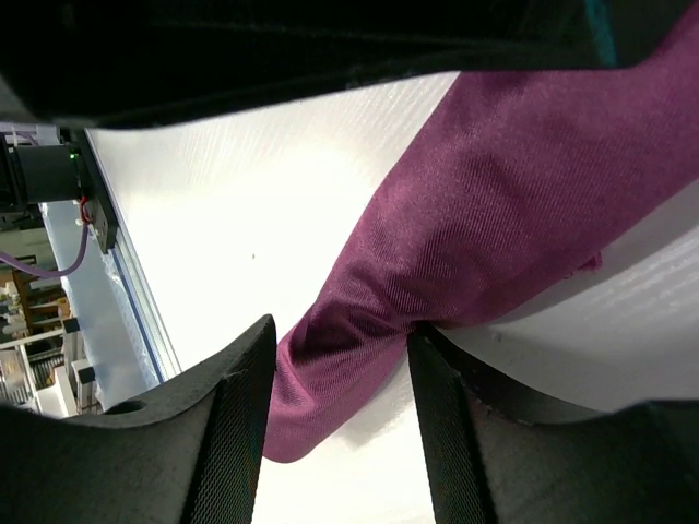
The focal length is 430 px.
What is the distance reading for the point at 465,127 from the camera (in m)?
0.102

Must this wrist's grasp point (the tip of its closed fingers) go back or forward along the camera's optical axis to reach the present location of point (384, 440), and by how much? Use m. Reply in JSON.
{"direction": "forward", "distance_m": 0.033}

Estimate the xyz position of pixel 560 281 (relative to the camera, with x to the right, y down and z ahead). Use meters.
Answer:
(0.056, 0.005, 0.111)

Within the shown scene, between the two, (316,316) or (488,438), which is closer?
(488,438)

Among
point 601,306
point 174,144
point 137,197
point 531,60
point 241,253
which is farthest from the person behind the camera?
point 137,197

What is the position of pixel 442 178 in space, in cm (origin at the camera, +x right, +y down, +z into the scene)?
(2.4, -2.1, 10.6)

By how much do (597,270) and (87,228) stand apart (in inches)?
23.81

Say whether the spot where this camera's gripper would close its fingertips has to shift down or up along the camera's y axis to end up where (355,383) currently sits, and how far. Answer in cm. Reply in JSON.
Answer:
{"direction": "down", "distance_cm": 2.2}

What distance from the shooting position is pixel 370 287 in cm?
12.7

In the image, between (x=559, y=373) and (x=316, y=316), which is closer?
(x=559, y=373)

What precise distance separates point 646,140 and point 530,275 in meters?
0.039

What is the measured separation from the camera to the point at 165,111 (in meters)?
0.050

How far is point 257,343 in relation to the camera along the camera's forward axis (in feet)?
0.383

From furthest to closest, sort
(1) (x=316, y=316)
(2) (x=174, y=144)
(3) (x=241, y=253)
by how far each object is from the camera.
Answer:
(2) (x=174, y=144) > (3) (x=241, y=253) > (1) (x=316, y=316)

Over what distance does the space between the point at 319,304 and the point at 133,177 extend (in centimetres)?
30.6

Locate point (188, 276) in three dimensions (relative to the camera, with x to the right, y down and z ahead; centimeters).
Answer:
(-12.0, 1.0, 32.1)

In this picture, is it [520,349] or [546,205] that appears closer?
[546,205]

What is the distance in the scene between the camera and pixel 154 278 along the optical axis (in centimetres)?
39.1

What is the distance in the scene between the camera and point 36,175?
0.449 meters

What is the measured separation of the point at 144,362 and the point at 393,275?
0.440 m

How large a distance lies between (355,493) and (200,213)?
0.191 m

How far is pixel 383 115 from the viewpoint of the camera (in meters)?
0.144

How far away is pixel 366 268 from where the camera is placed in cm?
12.7

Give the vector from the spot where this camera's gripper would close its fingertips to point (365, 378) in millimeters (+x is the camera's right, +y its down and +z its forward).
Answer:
(8, 21, 4)

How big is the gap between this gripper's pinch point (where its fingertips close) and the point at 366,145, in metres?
0.064

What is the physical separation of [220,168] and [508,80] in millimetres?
187

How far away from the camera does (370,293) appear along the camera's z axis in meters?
0.128
